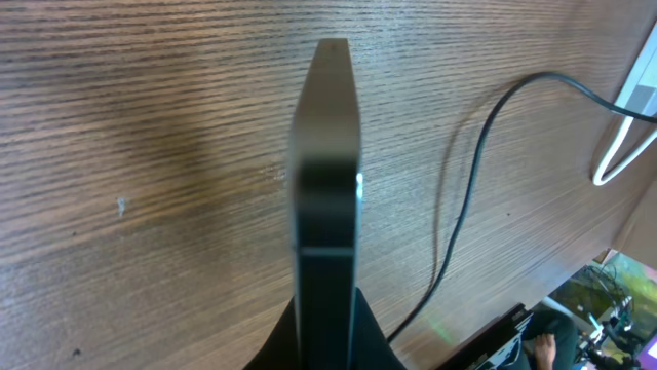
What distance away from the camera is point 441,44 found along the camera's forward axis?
0.165 m

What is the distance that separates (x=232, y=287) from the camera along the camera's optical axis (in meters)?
0.163

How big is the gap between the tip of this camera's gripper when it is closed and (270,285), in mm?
90

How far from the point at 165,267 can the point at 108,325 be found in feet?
0.107

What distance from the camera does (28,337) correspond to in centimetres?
12.0

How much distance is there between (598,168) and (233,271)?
0.427 meters

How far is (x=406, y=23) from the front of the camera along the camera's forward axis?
0.482 feet

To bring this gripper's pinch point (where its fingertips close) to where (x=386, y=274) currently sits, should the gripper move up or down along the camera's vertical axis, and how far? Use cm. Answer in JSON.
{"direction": "down", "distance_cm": 3.1}

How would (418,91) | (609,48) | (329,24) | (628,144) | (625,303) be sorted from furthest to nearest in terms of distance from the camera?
(625,303), (628,144), (609,48), (418,91), (329,24)

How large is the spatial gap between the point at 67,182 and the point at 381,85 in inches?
5.01

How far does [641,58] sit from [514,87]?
0.646 feet

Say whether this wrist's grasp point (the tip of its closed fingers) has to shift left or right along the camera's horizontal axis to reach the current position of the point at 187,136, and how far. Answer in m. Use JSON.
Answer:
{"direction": "left", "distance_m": 0.049}

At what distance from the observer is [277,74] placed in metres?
0.126

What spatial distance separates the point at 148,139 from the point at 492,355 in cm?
50.9

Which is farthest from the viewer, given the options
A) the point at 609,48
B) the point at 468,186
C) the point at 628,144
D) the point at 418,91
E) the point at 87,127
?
the point at 628,144

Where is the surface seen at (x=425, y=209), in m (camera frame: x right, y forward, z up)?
(0.066, 0.228, -0.016)

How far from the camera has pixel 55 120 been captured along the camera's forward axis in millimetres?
95

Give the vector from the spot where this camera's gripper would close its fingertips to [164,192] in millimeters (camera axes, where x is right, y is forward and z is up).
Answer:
(-60, 27, 31)

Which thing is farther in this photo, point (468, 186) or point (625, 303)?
point (625, 303)

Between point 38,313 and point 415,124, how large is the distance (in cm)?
18.2

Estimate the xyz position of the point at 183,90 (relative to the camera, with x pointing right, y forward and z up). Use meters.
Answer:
(-0.049, 0.110, 0.032)

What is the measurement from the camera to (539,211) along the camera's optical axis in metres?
0.361

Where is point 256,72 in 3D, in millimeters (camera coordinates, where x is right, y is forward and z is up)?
(-27, 121, 41)

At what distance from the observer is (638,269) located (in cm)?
183.4

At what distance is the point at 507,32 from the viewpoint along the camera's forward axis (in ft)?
0.619

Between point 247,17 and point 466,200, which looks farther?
point 466,200
